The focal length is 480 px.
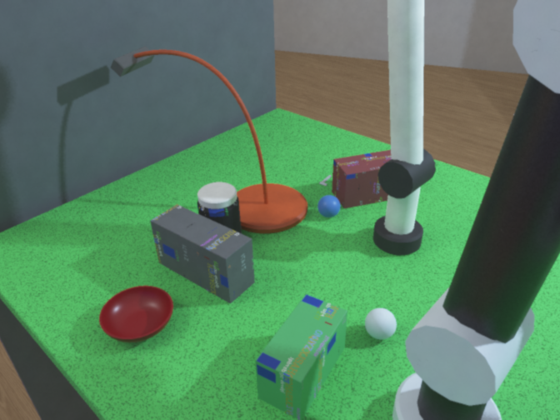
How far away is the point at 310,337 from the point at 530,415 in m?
0.276

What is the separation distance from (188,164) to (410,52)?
23.80 inches

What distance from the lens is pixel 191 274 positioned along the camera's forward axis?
0.777m

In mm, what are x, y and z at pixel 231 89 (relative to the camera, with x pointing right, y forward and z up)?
(-85, 838, 210)

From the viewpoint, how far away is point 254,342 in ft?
2.240

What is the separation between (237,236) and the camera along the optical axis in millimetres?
738

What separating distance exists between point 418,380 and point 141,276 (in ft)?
1.519

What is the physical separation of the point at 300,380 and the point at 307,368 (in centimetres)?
1.8

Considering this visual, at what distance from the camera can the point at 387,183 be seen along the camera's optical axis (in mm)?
779

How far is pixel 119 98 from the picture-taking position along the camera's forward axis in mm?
1019

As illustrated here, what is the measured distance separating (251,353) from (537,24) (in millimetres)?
524

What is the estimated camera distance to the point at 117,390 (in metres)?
0.619

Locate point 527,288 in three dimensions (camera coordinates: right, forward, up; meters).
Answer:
(0.200, 0.398, -0.064)

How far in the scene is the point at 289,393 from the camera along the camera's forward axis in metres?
0.564

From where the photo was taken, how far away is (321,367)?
593 mm

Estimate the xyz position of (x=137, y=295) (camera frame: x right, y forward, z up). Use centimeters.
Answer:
(-22.2, 74.0, -13.3)

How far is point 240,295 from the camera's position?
76.1cm
